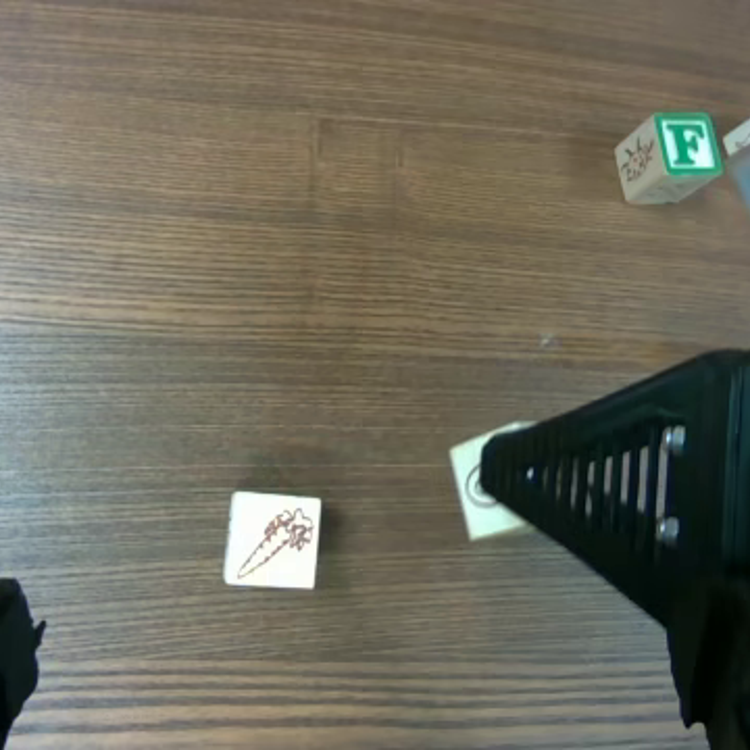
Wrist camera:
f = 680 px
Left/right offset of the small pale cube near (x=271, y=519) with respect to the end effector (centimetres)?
It comes to 3.0 centimetres left.
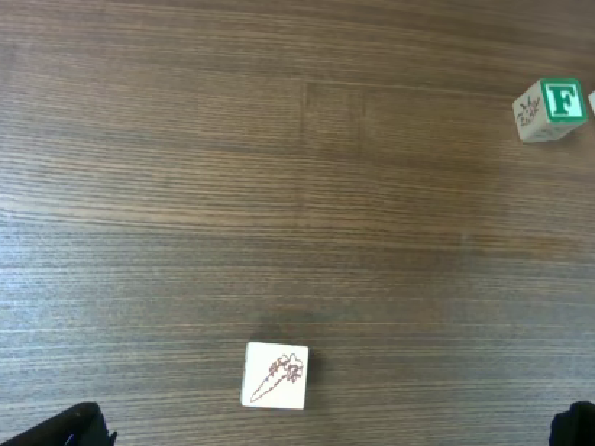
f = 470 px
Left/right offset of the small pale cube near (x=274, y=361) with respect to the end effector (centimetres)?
It comes to 3.0 centimetres left.
